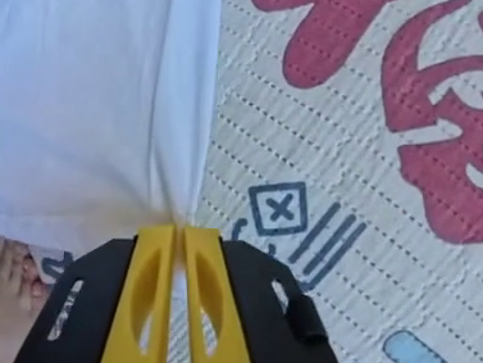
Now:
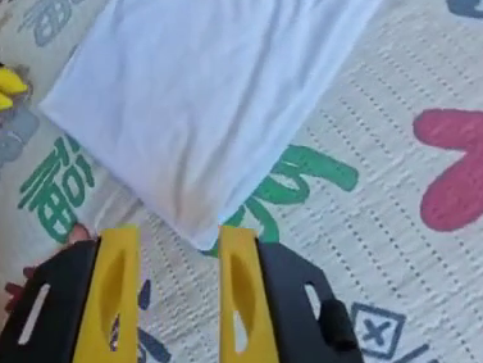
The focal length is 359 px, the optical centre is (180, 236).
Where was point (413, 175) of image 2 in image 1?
[266, 44]
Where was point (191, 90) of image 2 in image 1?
[43, 52]
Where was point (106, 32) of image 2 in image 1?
out of view
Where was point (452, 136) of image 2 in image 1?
out of view
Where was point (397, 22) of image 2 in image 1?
out of view
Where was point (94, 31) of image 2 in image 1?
out of view
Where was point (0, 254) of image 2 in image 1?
out of view
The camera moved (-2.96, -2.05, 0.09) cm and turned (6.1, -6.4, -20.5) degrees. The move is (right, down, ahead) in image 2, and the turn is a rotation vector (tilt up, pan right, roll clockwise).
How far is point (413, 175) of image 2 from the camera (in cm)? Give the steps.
In image 1: (266, 44)
Lens distortion: too large to triangulate
Estimated depth ~ 14.9 cm
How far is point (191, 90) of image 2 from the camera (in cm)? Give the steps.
In image 1: (43, 52)
Lens distortion: too large to triangulate
Estimated depth ~ 22.9 cm
